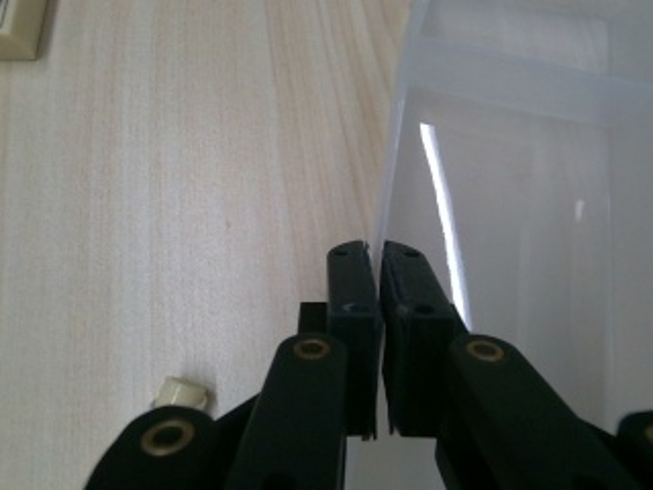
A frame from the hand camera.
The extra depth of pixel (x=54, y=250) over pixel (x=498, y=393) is 6.8 cm.
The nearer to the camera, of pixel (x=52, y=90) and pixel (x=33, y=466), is pixel (x=33, y=466).
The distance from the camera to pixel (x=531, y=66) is 13.1 cm.
